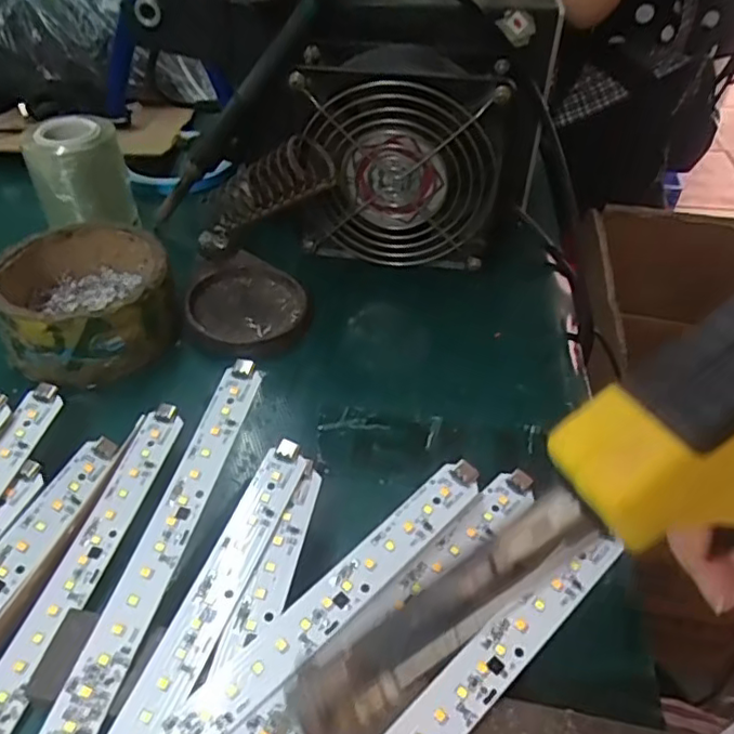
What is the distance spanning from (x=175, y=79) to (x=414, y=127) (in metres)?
0.285

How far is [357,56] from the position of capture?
1.139 feet

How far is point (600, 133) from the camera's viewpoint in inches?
30.04

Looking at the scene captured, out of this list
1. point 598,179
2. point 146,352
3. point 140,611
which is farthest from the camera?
point 598,179

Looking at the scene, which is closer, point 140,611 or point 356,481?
point 140,611

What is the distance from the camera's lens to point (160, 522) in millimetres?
239

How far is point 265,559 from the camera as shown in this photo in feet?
0.765

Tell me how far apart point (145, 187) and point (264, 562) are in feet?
1.048

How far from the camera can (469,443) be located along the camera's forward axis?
304 mm

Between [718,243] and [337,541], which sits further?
[718,243]

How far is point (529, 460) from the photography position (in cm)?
29.5

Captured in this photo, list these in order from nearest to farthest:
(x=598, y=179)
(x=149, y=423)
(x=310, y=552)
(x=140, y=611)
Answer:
(x=140, y=611), (x=310, y=552), (x=149, y=423), (x=598, y=179)

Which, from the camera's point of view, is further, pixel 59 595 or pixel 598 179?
pixel 598 179

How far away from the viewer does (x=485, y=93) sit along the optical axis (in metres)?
0.313

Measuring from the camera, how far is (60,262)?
35.8 centimetres

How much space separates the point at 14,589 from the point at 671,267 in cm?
77.7

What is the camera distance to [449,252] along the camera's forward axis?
385 mm

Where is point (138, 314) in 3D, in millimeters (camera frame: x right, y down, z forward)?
(-113, -26, 315)

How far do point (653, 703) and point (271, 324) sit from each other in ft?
0.803

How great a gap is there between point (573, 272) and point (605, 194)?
0.598 m

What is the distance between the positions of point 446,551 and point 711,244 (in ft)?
2.211

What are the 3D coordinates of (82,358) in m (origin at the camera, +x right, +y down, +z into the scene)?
(-0.139, -0.004, 0.311)

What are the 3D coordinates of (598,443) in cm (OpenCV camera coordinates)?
(5.2, 1.7, 14.5)
